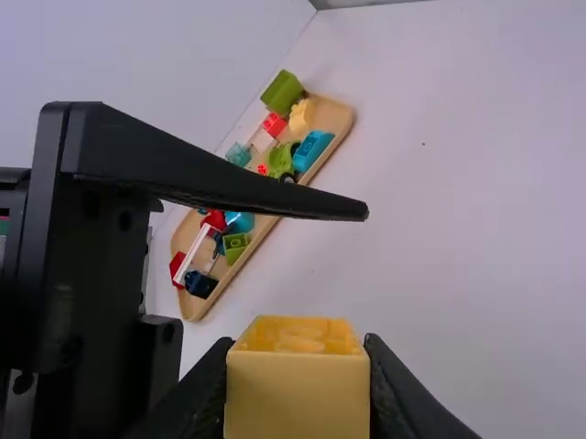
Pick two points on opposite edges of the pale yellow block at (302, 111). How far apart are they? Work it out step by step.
Physical span: about 5.9 cm
Edges: (295, 133), (307, 97)
Span in the image = sqrt((307 - 295)^2 + (133 - 97)^2) = 38 px
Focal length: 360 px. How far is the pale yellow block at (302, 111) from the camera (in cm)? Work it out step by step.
Distance from the camera = focal length * physical span / span in the image = 360 * 5.9 / 38 = 55.9 cm
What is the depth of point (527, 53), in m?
0.32
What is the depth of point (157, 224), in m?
0.86
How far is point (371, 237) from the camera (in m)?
0.35
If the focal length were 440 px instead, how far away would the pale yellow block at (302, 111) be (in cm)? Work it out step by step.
Distance from the camera = focal length * physical span / span in the image = 440 * 5.9 / 38 = 68.3 cm
